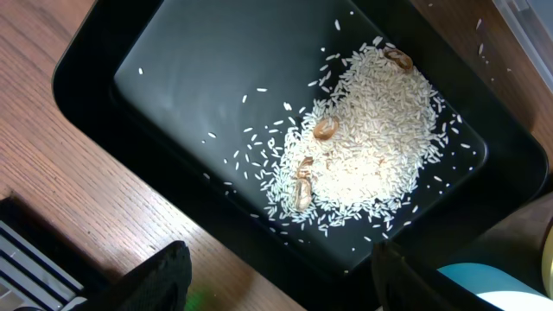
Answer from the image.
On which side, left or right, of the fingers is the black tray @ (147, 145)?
left
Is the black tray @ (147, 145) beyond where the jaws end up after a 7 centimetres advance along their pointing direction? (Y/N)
Y
